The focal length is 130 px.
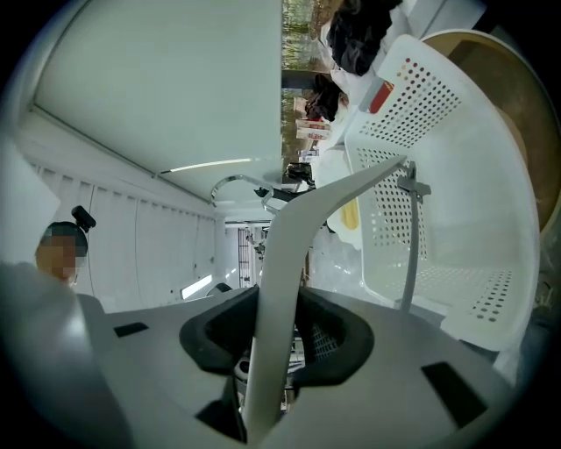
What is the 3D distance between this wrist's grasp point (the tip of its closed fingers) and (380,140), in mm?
399

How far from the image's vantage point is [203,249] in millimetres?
3443

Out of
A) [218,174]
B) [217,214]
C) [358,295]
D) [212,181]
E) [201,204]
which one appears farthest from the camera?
[217,214]

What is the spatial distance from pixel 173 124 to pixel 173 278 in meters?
2.70

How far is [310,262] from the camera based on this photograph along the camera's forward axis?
3357mm

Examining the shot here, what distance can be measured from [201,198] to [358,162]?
3.38m

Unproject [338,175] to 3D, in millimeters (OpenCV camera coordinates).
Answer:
(515, -388, 1023)

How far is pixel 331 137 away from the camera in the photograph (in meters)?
0.91

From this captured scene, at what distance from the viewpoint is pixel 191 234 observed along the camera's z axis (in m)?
2.92

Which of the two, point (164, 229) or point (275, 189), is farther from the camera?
point (164, 229)

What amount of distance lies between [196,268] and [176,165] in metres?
2.68

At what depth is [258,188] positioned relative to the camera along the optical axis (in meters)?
2.41

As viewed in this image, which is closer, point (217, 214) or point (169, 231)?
point (169, 231)

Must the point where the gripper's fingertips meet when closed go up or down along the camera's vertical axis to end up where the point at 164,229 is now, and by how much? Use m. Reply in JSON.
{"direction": "down", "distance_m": 0.095}

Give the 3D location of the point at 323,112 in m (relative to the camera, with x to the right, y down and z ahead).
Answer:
(0.285, -0.675, 0.654)

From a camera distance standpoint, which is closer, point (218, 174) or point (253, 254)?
point (218, 174)

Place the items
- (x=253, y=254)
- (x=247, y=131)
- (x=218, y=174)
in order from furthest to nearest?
(x=253, y=254)
(x=218, y=174)
(x=247, y=131)

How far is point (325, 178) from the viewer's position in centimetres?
116.7

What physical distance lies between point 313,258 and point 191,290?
9.256ft

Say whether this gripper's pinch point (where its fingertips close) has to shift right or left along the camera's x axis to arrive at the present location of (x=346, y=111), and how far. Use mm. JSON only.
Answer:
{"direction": "right", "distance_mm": 437}

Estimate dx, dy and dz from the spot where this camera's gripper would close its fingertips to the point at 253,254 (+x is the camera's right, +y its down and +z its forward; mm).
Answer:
(-1102, 1472, 5777)

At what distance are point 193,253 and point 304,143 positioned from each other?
131.76 inches

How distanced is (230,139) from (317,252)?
2583 millimetres

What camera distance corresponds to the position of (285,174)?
1.88 metres

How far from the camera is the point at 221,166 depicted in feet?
5.12

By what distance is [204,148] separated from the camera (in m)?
1.16

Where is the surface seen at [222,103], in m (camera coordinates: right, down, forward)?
(-0.387, -0.819, 0.693)
